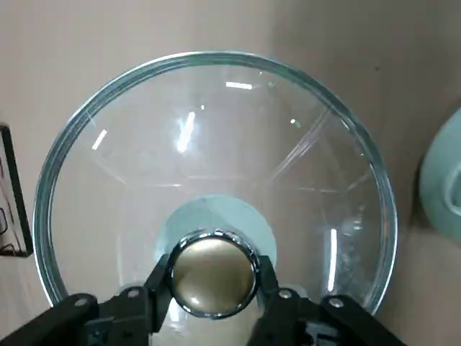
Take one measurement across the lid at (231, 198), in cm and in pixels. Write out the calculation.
Physical span ≈ 23.4 cm
Endpoints: (36, 198), (392, 198)
Span in pixels = 392 - 36 = 356 px
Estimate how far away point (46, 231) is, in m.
0.184
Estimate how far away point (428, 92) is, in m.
0.374
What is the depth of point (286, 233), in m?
0.421
